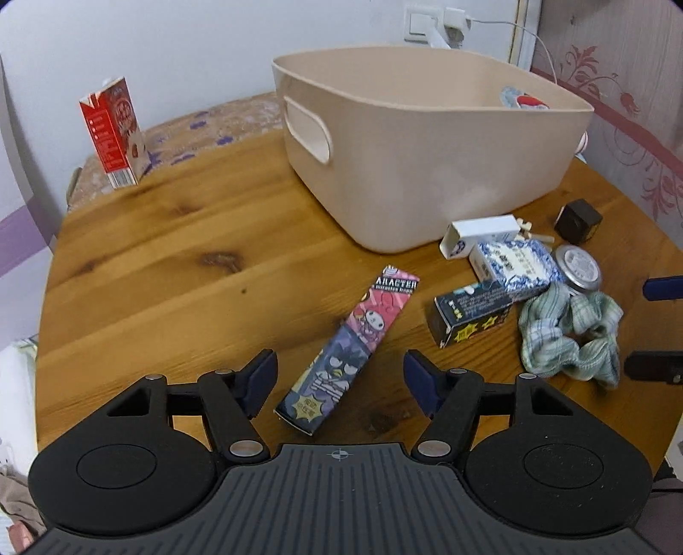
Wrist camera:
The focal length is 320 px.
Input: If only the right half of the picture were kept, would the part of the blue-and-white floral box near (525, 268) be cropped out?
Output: no
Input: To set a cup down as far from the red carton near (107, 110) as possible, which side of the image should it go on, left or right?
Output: right
